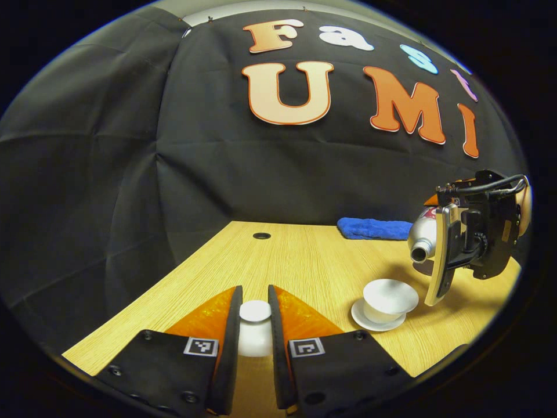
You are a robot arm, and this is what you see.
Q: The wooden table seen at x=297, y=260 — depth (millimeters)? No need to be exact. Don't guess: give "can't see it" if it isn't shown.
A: The wooden table seen at x=297, y=260 sits 400 mm from the camera.
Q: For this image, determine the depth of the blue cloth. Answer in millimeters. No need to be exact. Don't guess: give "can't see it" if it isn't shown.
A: The blue cloth sits 536 mm from the camera.
